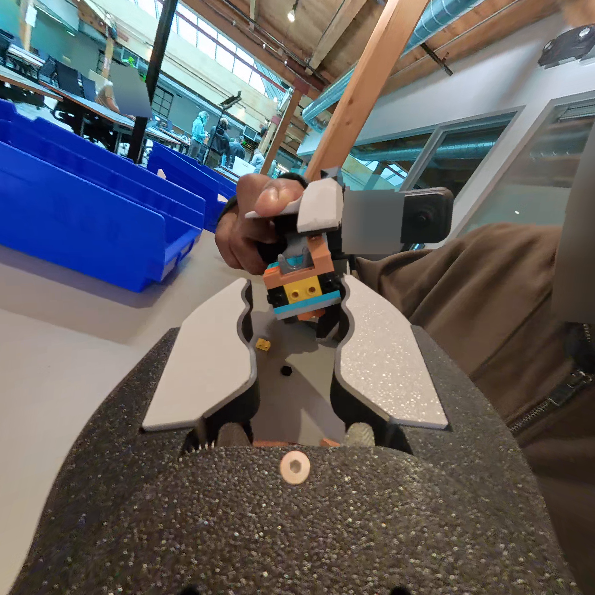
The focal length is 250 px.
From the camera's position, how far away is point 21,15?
413.3 cm

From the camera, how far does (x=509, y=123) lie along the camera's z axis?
2.098 meters

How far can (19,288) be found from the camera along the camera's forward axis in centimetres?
22.4

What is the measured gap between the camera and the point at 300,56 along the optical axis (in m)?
4.926

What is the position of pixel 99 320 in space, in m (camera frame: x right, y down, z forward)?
(-0.187, 0.022, 0.236)

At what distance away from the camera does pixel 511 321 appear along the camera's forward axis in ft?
0.873

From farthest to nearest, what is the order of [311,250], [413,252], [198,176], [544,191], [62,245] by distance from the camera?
[544,191] → [198,176] → [413,252] → [62,245] → [311,250]

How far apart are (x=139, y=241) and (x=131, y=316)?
79 mm

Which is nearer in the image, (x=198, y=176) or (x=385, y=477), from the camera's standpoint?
(x=385, y=477)

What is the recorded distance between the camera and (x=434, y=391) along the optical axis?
6.9 centimetres

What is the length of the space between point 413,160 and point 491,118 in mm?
1347

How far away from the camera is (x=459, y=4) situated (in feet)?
5.669

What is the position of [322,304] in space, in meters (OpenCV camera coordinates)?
(0.012, 0.003, 0.119)

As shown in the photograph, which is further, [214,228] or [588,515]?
[214,228]

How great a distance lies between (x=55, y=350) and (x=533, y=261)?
482 millimetres

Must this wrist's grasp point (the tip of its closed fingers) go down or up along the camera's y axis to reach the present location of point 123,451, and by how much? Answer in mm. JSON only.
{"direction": "down", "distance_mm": 44}

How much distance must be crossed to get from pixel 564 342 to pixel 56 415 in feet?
1.299

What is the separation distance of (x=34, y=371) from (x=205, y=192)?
2.299 feet

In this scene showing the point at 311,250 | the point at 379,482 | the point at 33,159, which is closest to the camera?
the point at 379,482

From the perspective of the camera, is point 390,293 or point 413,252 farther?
point 413,252

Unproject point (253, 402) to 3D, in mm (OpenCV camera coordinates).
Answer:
(-13, 31, 75)

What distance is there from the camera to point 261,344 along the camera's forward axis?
323 mm

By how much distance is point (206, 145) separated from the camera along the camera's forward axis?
4.897m

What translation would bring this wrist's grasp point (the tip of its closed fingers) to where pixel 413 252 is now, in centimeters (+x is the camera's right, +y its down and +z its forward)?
(20.4, -7.0, 29.3)

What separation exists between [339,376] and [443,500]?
3.4cm

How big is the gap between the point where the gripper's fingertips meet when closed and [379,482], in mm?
108

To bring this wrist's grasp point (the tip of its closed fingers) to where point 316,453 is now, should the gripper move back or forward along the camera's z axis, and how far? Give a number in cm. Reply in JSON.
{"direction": "back", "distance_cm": 9.2}
